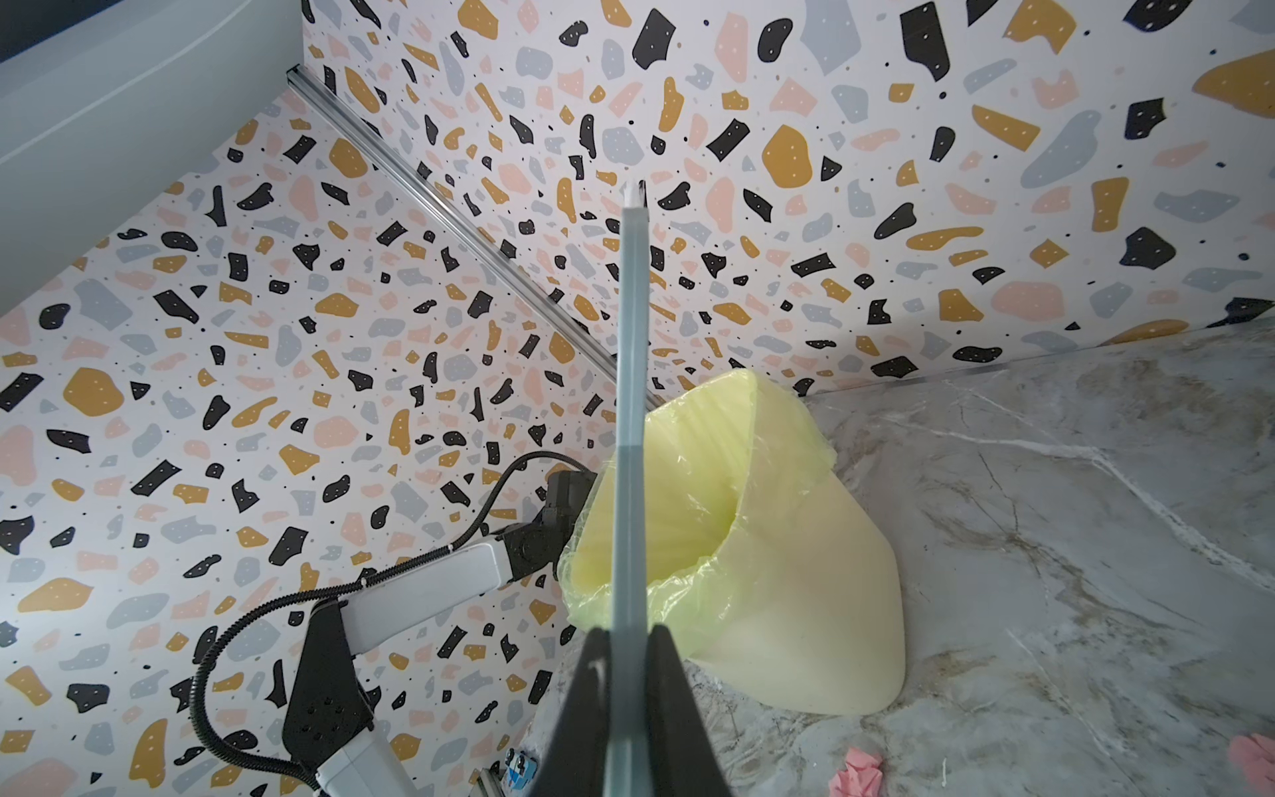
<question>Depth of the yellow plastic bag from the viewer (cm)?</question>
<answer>About 30.5 cm.</answer>
